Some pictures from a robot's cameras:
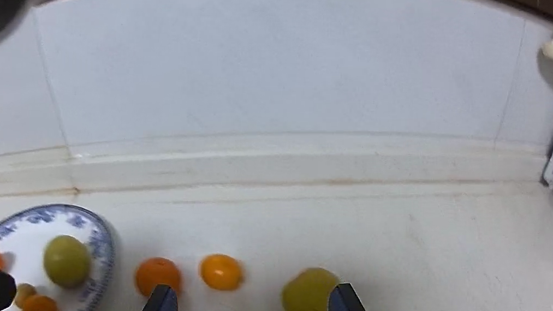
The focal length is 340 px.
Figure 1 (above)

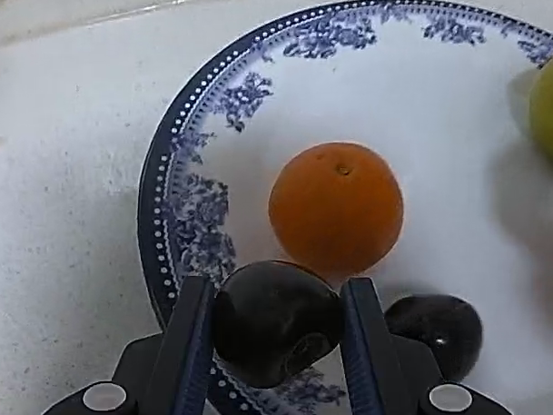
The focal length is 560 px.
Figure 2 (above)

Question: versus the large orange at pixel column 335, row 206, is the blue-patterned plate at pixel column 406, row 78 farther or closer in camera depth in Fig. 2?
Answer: Farther.

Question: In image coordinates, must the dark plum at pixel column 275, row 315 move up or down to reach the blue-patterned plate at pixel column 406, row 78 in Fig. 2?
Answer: Up.

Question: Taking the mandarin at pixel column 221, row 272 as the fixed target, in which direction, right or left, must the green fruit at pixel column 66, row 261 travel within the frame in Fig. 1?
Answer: Right.

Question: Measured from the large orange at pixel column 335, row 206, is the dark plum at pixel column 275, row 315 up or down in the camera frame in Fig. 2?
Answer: Down.

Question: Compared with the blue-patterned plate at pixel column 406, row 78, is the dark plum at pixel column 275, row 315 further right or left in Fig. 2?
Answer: Left.

